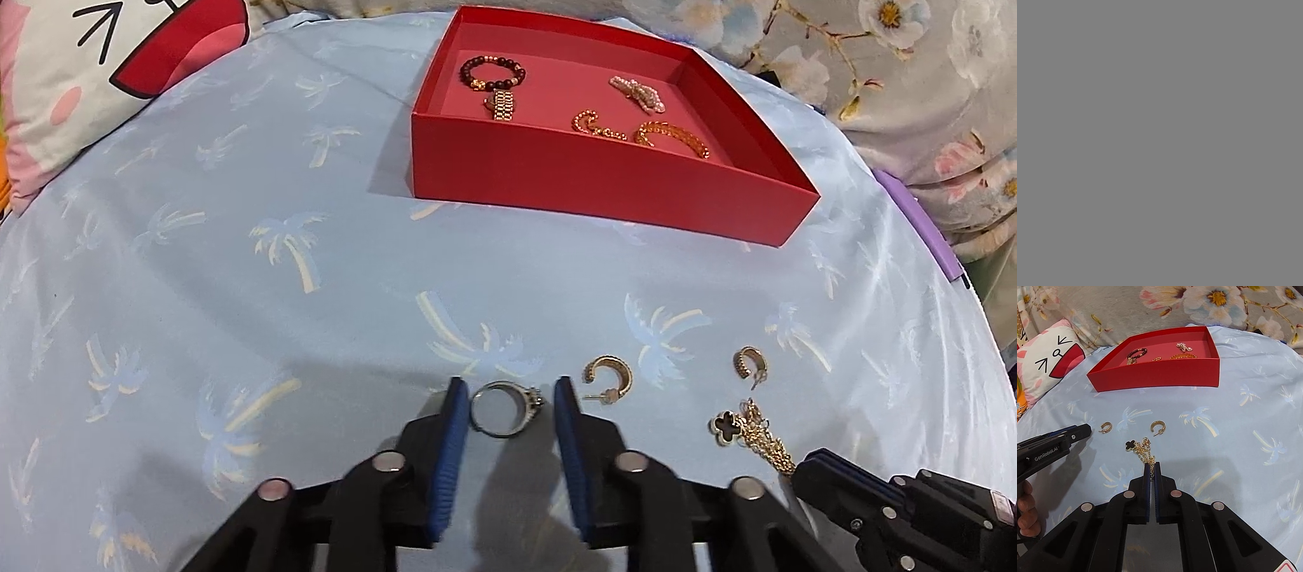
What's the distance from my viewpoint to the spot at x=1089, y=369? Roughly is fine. Roughly 38 cm
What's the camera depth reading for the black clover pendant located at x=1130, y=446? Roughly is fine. Roughly 15 cm
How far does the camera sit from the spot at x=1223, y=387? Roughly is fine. Roughly 19 cm
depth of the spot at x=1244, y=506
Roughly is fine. Roughly 9 cm
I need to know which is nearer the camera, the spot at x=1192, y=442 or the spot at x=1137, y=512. The spot at x=1137, y=512
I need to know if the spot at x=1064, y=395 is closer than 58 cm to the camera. Yep
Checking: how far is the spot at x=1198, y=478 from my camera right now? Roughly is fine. Roughly 12 cm
